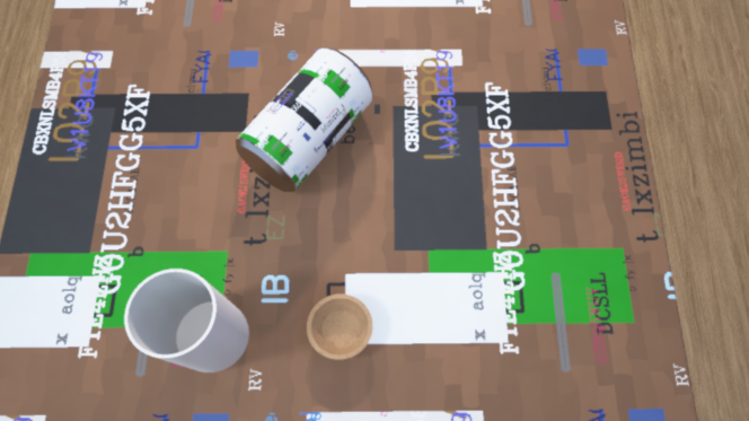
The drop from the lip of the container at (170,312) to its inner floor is 9 cm.
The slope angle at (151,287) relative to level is 90°.
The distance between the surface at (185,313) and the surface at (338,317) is 13 cm.
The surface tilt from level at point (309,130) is 40°.
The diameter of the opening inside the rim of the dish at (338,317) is 5 cm.
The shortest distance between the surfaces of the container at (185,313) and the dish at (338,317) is 5 cm.
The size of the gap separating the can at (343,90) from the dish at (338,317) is 10 cm.
